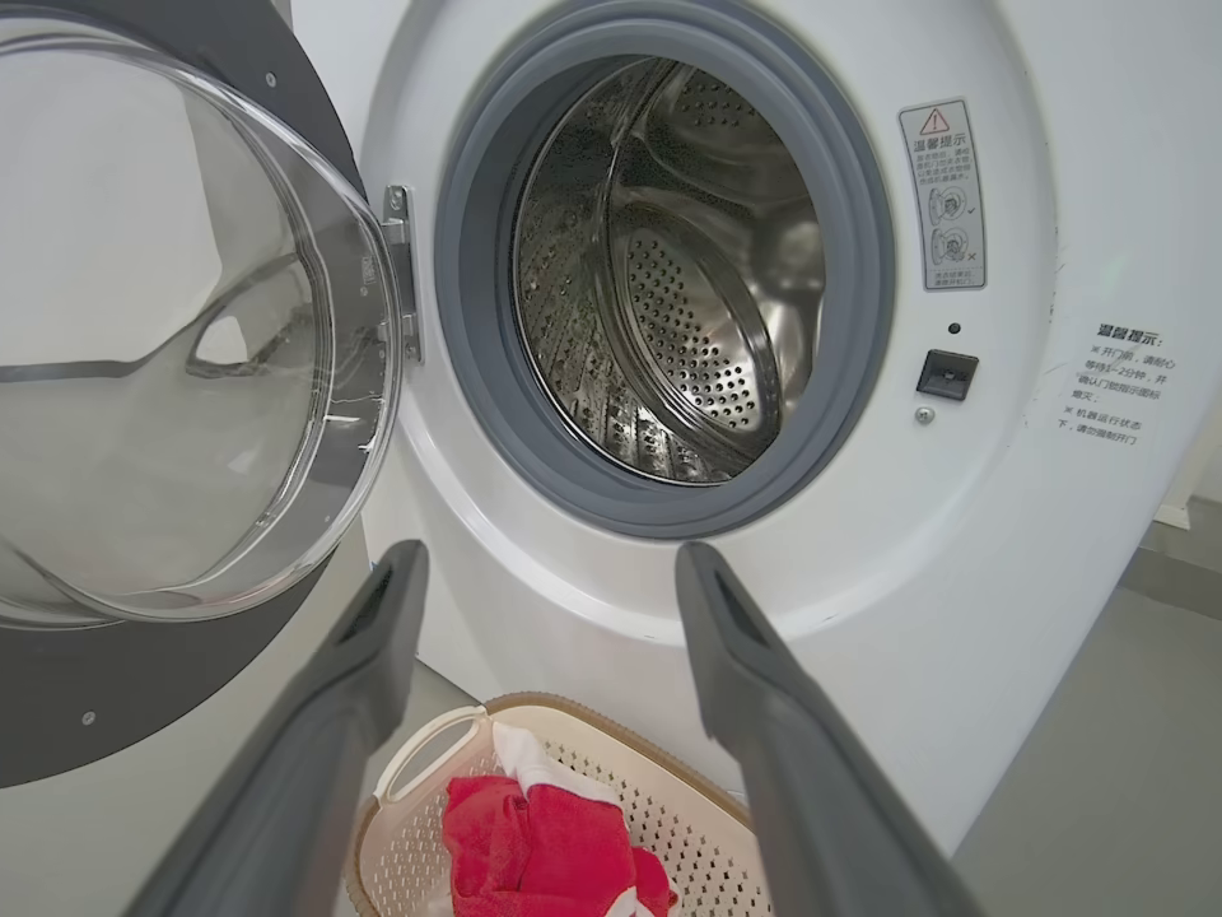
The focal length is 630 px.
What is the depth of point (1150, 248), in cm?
22.4
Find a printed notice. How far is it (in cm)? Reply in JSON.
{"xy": [936, 129], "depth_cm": 26.8}
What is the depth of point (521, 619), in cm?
55.7
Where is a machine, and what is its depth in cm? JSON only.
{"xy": [766, 282], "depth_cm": 65.9}
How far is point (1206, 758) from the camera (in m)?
0.60
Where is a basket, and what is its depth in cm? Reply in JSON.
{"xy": [688, 819], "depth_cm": 46.0}
